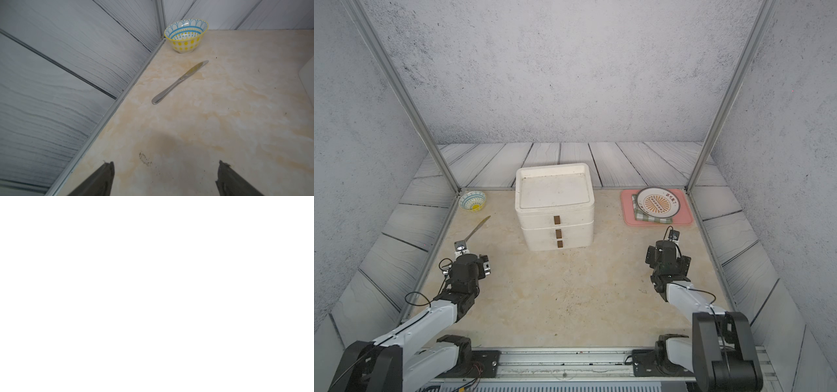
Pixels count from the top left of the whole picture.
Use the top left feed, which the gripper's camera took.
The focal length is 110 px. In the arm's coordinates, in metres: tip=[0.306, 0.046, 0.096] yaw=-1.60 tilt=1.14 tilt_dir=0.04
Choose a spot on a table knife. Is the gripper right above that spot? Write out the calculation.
Table knife: at (180, 81)
Going straight down, the gripper lands at: (169, 177)
Error right in the picture ≈ 0.039 m
Error up in the picture ≈ 0.191 m
Picture right, in the arm's axes = (cos(yaw), sin(yaw)) = (cos(-1.60), sin(-1.60)) = (-0.029, -1.000)
Picture up, in the arm's axes = (-sin(yaw), cos(yaw)) = (1.000, -0.029)
Move = error right × picture right + error up × picture up = 0.039 × (-0.029, -1.000) + 0.191 × (1.000, -0.029) = (0.190, -0.045) m
Target = tip + move = (0.306, 0.046) + (0.190, -0.045) = (0.496, 0.001) m
Distance to move = √(0.190² + (-0.045)²) = 0.195 m
Lined up (within 0.02 m)? 0.195 ≥ 0.02, so no
